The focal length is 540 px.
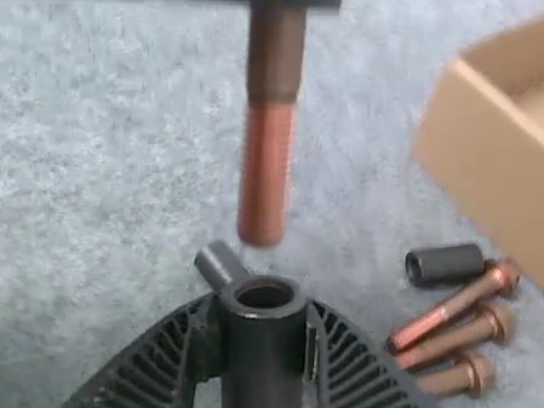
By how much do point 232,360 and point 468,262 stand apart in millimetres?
171

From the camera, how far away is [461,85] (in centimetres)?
26.5

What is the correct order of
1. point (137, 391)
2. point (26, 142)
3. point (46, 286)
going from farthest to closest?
point (26, 142)
point (46, 286)
point (137, 391)

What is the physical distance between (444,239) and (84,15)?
0.262 meters

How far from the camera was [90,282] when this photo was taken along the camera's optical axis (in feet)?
0.809

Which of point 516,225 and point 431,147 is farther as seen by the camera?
point 431,147

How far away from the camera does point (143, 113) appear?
0.313 meters

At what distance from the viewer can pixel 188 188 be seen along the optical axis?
28.5 cm

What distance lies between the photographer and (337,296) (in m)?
0.257

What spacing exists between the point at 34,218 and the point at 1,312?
48mm

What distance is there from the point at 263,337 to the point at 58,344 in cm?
14.4

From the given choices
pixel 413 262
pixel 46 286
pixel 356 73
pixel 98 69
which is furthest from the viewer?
pixel 356 73

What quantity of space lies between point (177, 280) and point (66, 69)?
0.155 metres

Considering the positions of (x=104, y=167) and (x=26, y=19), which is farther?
(x=26, y=19)

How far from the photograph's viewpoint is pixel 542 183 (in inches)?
9.72

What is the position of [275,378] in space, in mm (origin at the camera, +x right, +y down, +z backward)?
(1, 39, -123)

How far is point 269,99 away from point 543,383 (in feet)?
0.680

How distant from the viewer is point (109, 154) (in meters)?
0.292

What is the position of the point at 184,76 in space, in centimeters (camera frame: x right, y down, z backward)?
(-5.3, -7.7, -33.4)

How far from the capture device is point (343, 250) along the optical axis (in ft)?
0.896

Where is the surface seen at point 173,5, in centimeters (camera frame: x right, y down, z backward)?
(-6.6, -13.4, -37.5)

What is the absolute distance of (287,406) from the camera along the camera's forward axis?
12.9 cm

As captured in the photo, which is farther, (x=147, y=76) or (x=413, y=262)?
(x=147, y=76)
